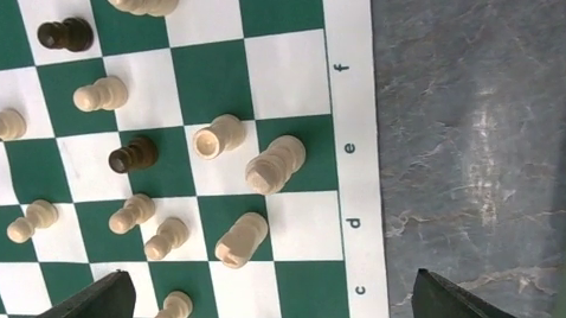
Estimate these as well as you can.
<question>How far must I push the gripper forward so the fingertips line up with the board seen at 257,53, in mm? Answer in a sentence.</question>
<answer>It's 127 millimetres.</answer>
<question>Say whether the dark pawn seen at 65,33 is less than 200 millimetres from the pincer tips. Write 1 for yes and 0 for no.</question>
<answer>1</answer>
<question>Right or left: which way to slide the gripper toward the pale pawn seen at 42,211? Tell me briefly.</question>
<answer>Looks like left.</answer>
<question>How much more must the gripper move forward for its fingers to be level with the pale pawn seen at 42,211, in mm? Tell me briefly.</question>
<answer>Roughly 105 millimetres ahead of the tips.</answer>
